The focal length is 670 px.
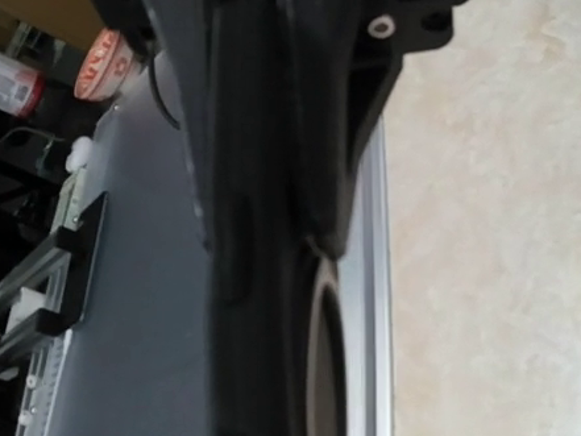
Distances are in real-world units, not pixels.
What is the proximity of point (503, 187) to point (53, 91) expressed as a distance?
2.516 feet

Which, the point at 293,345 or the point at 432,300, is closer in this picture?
the point at 293,345

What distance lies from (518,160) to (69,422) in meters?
0.505

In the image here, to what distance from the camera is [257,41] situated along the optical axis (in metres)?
0.113

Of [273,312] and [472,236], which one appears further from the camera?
[472,236]

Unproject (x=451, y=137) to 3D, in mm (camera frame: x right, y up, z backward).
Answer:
(87, 43, -358)

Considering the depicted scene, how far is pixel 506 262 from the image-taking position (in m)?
0.300

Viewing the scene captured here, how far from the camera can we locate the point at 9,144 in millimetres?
3358

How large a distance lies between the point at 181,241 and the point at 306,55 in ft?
1.536

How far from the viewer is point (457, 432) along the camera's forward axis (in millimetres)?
285

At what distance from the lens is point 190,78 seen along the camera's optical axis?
11.9 centimetres

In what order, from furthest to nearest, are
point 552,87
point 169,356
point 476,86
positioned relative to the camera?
point 169,356 → point 476,86 → point 552,87

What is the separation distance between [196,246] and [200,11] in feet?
1.419

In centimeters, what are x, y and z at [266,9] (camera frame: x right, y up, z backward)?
(-0.4, 3.7, -11.6)

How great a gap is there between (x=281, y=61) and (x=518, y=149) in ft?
0.761

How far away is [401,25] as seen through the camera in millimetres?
165

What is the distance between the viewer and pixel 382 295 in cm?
35.5

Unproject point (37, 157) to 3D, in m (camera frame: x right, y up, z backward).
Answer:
(-1.408, 0.335, -3.579)

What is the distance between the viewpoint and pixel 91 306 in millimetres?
691

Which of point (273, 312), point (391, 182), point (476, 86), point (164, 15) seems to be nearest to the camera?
point (273, 312)

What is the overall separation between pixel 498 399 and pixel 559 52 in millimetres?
170

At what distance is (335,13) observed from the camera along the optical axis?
0.116 meters

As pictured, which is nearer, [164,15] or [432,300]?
[164,15]
